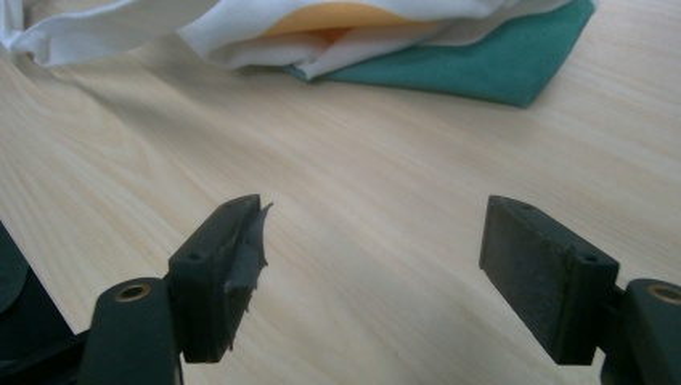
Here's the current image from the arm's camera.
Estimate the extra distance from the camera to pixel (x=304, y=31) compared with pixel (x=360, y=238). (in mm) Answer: 35mm
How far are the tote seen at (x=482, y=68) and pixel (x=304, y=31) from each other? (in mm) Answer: 88mm
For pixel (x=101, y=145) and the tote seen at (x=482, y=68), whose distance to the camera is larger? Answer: pixel (x=101, y=145)
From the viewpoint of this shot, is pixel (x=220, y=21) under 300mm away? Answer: yes
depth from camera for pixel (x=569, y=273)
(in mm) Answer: 63mm
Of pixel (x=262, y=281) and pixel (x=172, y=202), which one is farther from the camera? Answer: pixel (x=172, y=202)
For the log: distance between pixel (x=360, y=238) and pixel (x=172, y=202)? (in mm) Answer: 91mm
